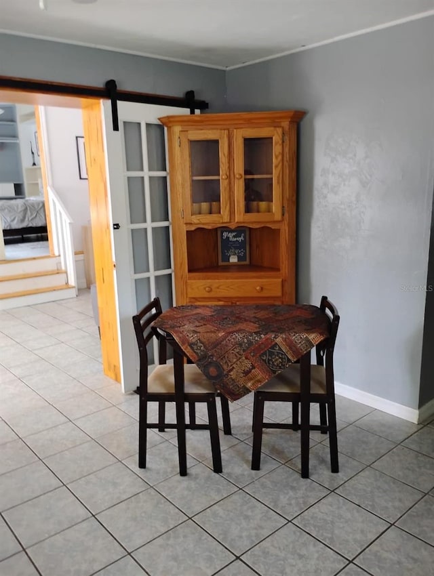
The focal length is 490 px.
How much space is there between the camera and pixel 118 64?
10.5 feet

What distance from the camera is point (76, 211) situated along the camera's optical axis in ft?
23.0

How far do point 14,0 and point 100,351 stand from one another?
9.41 ft

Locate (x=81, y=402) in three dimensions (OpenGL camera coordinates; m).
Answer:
(-0.95, -0.80, -3.40)

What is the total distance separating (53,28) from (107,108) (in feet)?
1.87

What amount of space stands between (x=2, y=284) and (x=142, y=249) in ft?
11.0

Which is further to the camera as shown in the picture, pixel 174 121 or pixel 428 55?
pixel 174 121

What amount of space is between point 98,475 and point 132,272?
1.44 meters

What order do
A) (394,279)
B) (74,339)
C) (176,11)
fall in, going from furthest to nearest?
(74,339) → (394,279) → (176,11)

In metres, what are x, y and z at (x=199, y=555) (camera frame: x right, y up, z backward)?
(-0.07, -1.08, -1.97)

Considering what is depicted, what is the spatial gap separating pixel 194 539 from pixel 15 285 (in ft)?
16.2

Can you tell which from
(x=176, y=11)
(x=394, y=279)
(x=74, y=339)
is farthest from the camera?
(x=74, y=339)

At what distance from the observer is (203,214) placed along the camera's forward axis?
133 inches

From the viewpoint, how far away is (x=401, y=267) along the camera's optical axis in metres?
2.92

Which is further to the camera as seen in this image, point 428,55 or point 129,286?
point 129,286

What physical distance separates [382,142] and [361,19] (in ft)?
2.24

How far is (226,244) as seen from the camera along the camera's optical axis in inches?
148

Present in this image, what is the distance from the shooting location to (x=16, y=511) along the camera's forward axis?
2.27 m

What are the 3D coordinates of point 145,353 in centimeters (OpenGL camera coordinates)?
(-36, -33, -245)

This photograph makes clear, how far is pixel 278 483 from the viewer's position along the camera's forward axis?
2.42 metres

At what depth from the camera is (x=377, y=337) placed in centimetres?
313

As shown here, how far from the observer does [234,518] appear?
2.17 meters
